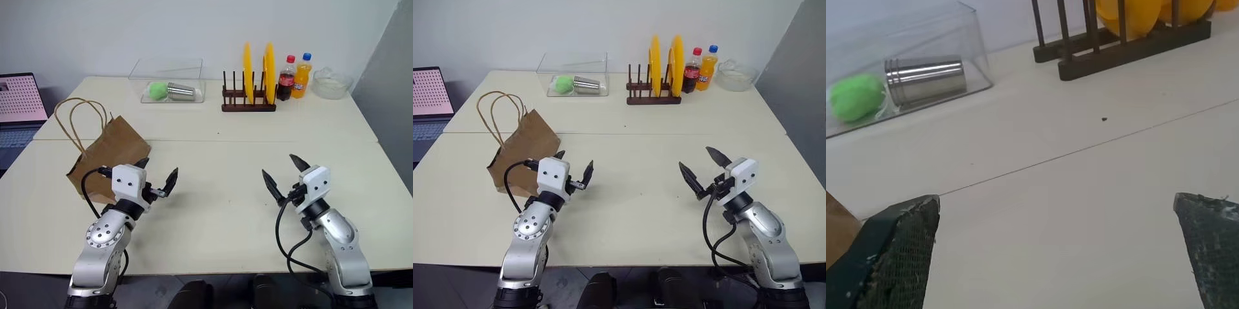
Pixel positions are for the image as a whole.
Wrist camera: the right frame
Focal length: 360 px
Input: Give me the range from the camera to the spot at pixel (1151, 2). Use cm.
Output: 41.1 centimeters
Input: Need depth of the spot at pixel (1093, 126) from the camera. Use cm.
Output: 32.0 centimeters
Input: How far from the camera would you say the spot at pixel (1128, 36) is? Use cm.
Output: 46.3 centimeters
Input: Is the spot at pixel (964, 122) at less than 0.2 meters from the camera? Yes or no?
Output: no
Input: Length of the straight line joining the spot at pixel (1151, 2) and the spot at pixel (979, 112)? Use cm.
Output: 22.6 centimeters
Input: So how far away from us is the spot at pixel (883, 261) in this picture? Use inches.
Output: 2.5 inches
